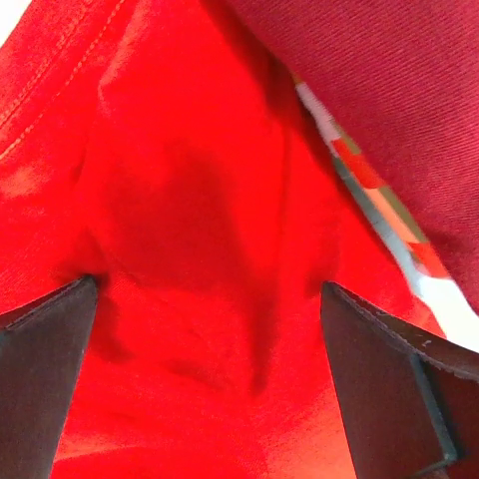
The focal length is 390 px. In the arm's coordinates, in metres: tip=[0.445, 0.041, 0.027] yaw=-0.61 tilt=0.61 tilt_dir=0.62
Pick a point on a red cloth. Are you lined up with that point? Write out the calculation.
Red cloth: pixel (433, 84)
Spot straight below the gripper: (206, 288)
Gap right in the image ≈ 0.032 m
Gap up in the image ≈ 0.068 m
Image right, in the arm's axes = (cos(yaw), sin(yaw)) = (cos(-0.61), sin(-0.61)) = (0.820, -0.573)
Image up, in the arm's axes = (-sin(yaw), cos(yaw)) = (0.573, 0.820)
Move = gap right × image right + gap up × image up = 0.032 × (0.820, -0.573) + 0.068 × (0.573, 0.820) = (0.065, 0.037) m
Target = tip + move = (0.445, 0.041) + (0.065, 0.037) = (0.510, 0.078) m
Distance to move = √(0.065² + 0.037²) = 0.075 m
Lined up (within 0.02 m)? 0.075 ≥ 0.02, so no
